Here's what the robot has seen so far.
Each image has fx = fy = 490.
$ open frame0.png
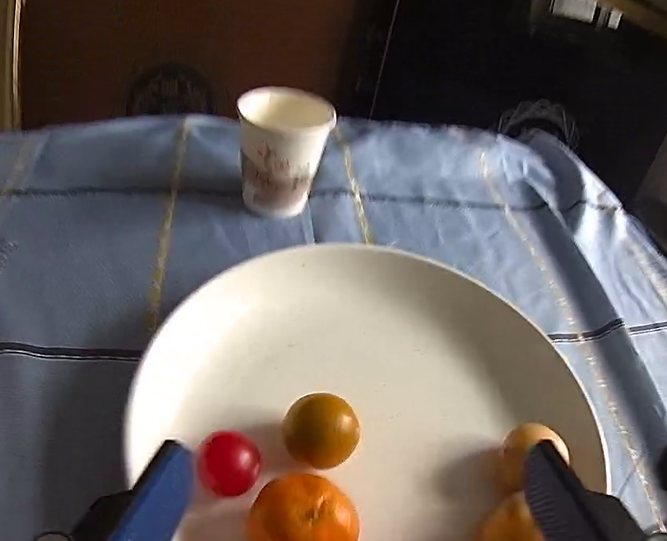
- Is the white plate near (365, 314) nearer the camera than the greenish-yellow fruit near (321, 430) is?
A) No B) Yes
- A
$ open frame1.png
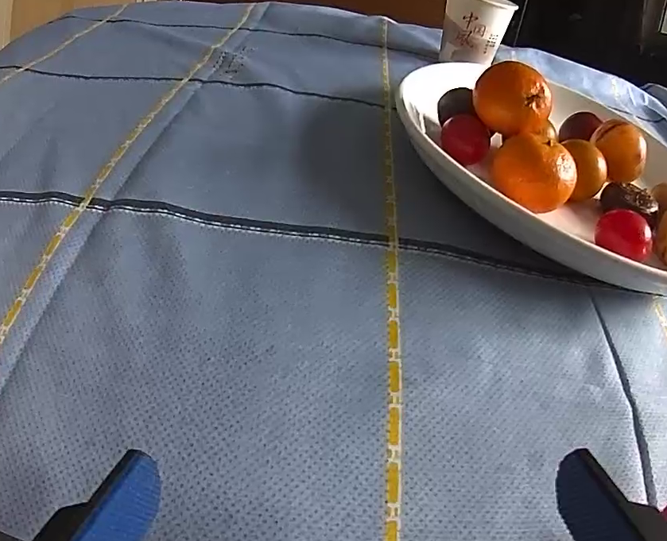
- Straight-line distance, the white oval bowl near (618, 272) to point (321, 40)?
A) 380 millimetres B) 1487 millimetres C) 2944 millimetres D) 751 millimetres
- A
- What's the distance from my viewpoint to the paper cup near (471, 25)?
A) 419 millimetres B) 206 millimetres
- A
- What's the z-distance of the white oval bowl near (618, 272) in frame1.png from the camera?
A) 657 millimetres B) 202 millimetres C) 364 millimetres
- B
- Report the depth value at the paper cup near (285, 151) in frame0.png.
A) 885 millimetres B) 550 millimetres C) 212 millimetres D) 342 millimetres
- D
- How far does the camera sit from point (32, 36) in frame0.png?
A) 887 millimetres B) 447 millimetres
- A
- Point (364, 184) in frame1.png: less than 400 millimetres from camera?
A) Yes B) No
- A
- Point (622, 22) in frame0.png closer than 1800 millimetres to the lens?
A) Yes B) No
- A
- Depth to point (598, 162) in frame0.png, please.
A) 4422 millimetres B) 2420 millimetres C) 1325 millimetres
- C
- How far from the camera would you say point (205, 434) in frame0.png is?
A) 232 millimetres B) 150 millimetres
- A
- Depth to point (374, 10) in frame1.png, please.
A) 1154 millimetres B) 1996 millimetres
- A
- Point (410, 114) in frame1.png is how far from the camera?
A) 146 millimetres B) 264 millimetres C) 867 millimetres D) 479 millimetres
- B
